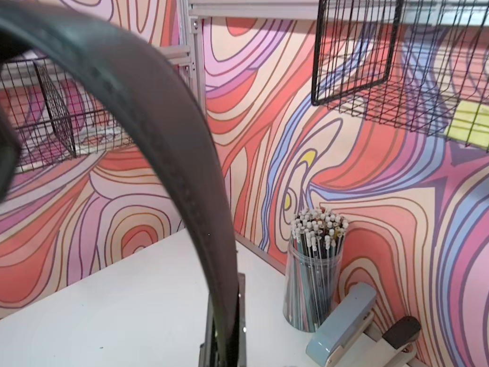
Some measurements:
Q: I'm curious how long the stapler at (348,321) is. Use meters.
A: 0.15 metres
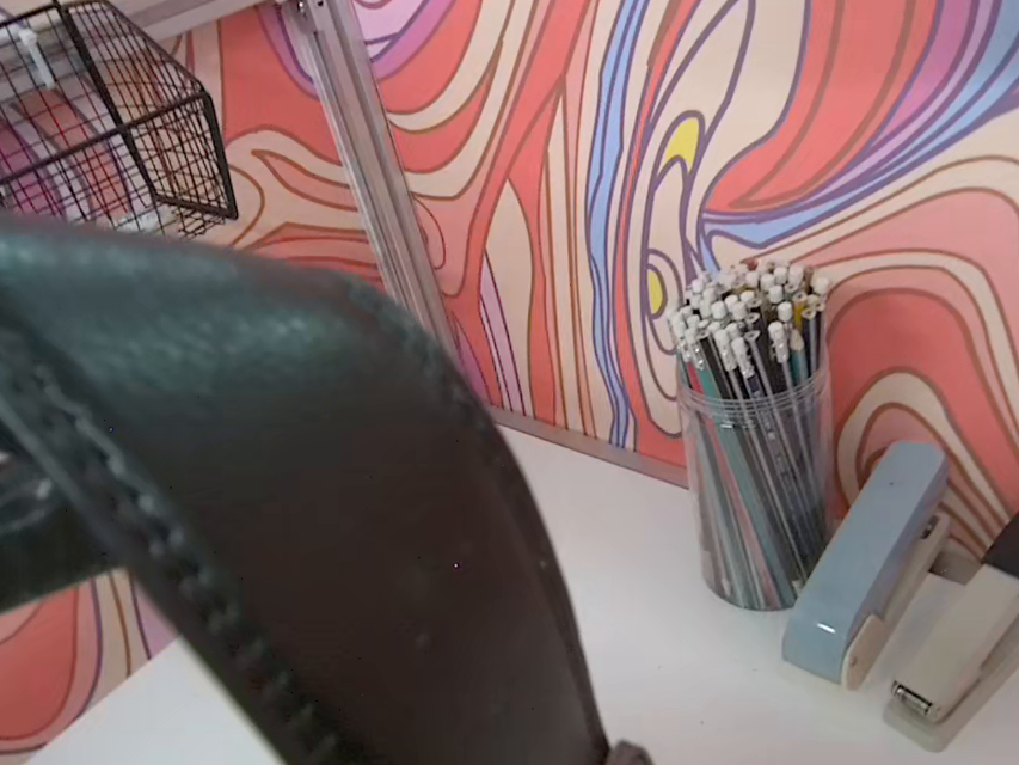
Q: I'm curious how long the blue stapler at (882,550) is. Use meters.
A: 0.15 metres
